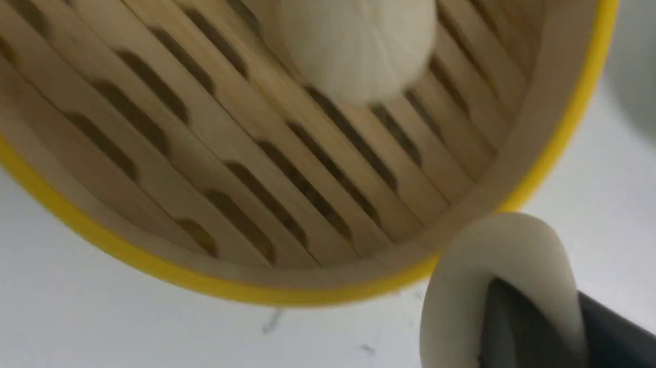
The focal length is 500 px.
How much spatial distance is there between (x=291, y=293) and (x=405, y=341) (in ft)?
0.298

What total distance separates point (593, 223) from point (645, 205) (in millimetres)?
28

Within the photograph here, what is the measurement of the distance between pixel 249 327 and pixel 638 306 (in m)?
0.185

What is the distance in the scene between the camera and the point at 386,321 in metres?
0.224

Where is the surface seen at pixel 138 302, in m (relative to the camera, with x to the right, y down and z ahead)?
(-0.080, 0.050, 0.210)

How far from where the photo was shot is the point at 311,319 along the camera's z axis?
22.0cm

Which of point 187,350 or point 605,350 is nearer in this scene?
point 605,350

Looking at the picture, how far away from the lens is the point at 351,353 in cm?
22.3

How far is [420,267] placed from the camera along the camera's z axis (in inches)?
6.38

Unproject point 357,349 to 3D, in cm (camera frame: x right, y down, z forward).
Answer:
(1.4, 7.5, 22.3)

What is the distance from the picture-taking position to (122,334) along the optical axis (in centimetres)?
21.0

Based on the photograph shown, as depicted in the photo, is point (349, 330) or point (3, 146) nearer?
point (3, 146)

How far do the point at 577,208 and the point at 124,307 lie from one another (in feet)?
0.679

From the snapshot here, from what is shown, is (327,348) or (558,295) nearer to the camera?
(558,295)

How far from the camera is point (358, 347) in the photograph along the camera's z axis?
8.79 inches

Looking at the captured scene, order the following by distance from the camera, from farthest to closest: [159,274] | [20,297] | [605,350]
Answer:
[20,297] → [159,274] → [605,350]

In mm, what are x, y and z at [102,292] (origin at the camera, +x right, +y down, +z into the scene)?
(-94, 45, 208)

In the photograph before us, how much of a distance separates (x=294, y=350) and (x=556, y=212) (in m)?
0.135

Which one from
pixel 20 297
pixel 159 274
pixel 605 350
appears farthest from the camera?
pixel 20 297

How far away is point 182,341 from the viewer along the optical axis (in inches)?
8.40

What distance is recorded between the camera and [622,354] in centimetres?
8.1

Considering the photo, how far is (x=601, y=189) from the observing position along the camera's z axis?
0.233 meters
